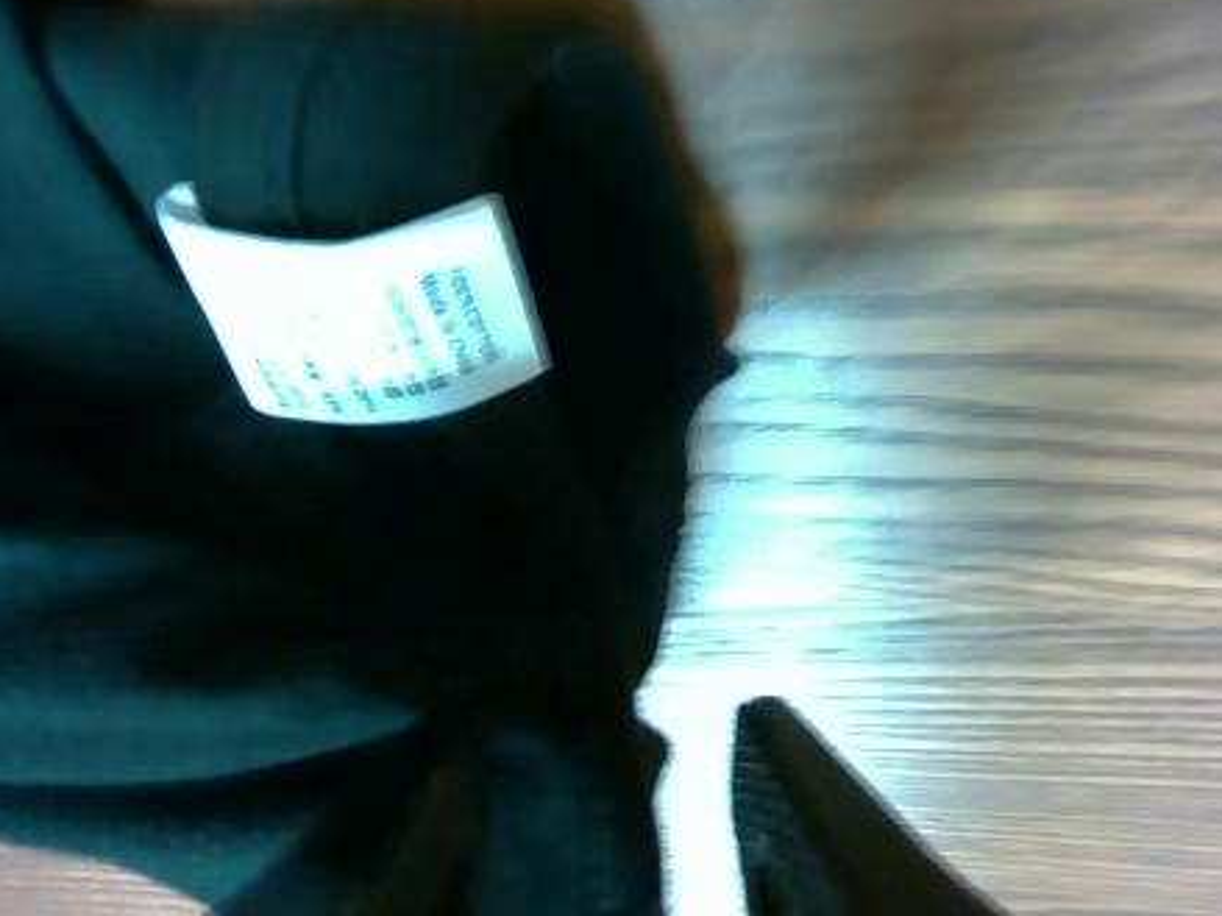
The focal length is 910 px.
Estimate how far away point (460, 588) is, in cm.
13.3
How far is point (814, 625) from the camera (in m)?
0.152
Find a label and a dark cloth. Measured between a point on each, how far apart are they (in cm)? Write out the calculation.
Label: at (377, 329), depth: about 10.2 cm
Dark cloth: at (143, 622), depth: about 13.8 cm
Offset in the image plane: about 6.1 cm
Depth offset = 13.8 - 10.2 = 3.6 cm
Straight-line distance = sqrt(offset in the image plane^2 + depth offset^2) = sqrt(6.1^2 + 3.6^2) = 7.1 cm
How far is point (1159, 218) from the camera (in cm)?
10.1
